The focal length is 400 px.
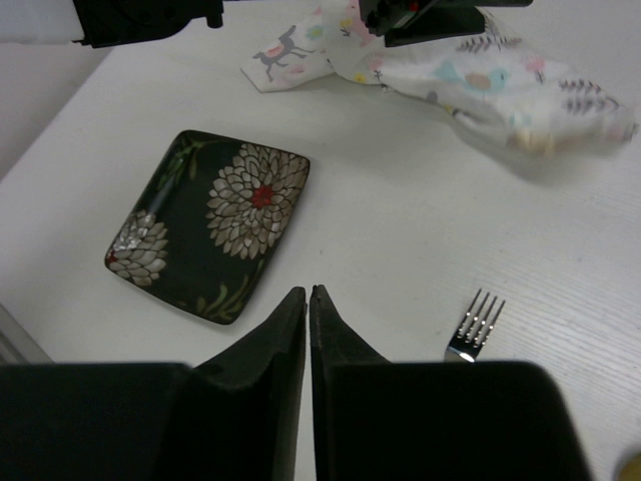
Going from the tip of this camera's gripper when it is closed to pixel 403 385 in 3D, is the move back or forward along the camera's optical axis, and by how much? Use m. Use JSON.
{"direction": "back", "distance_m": 0.117}

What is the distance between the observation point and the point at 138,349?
411 millimetres

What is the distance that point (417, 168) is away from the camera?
1.299ft

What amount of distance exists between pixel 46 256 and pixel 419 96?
1.622ft

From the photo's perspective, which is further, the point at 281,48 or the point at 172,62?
the point at 172,62

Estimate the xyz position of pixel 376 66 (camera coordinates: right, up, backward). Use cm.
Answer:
(5.6, 18.3, -40.9)

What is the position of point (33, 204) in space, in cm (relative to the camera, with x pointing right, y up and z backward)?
(-40.6, 5.4, -55.0)

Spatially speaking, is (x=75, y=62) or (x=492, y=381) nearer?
(x=492, y=381)

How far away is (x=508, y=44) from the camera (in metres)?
0.377

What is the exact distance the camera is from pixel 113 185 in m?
0.516

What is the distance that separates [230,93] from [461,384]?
21.46 inches

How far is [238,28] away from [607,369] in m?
0.591

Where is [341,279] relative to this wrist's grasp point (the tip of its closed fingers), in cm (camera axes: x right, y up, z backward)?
(2.3, -1.4, -22.7)

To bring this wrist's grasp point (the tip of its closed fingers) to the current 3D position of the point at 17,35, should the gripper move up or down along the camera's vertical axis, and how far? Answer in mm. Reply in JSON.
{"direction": "up", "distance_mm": 122}

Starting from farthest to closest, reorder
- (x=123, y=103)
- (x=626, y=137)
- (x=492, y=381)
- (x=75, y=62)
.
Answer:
(x=75, y=62), (x=123, y=103), (x=626, y=137), (x=492, y=381)

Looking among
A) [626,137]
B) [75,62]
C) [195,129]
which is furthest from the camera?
[75,62]

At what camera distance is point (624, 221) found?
0.321m

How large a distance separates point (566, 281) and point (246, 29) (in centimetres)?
51.5

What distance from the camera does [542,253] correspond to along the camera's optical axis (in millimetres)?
331

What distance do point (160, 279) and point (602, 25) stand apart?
1.713 ft

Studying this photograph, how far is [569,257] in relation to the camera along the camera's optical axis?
0.323 meters

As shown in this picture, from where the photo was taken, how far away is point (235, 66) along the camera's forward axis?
0.535 m

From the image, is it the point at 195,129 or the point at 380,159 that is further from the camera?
the point at 195,129

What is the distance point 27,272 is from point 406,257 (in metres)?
0.477

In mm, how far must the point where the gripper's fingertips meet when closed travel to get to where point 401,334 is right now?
213

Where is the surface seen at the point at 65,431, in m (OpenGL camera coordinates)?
(-0.020, -0.015, -0.030)

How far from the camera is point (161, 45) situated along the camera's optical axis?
606 mm
